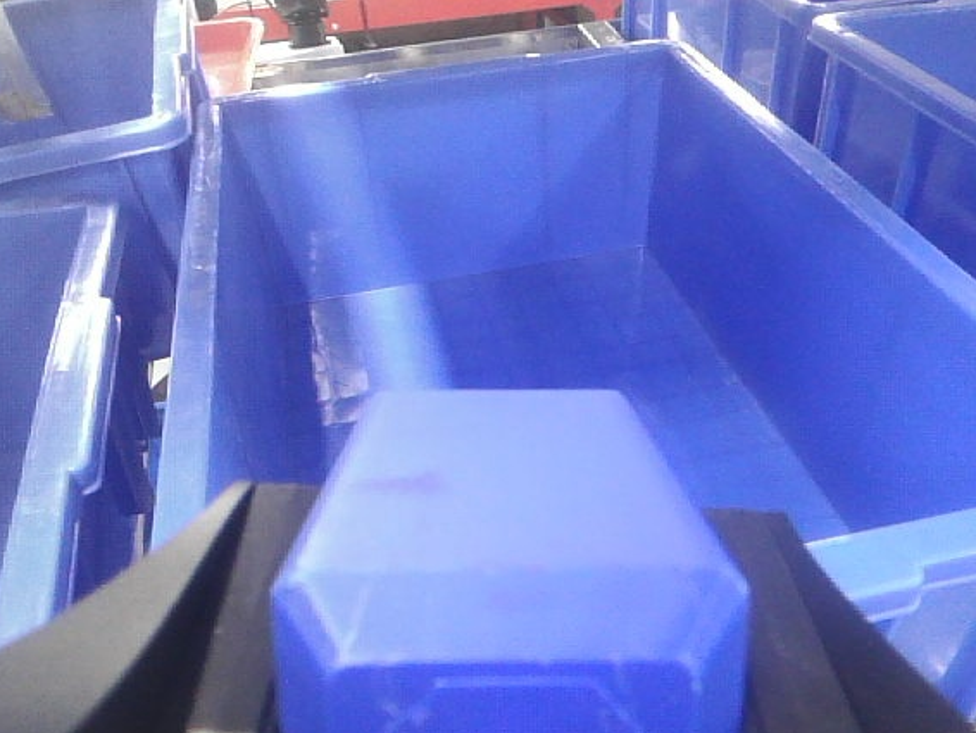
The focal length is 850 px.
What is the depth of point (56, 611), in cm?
27.4
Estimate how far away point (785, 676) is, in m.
0.079
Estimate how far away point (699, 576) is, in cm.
7.4
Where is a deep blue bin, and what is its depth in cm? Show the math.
Position in the image: (511, 606)
Endpoints: (275, 608), (745, 608)
Size in the image = 745 − 275 = 470 px
True size ≈ 4.0 cm
Distance = focal length × true size / size in the image = 850 × 4.0 / 470 = 7.2 cm
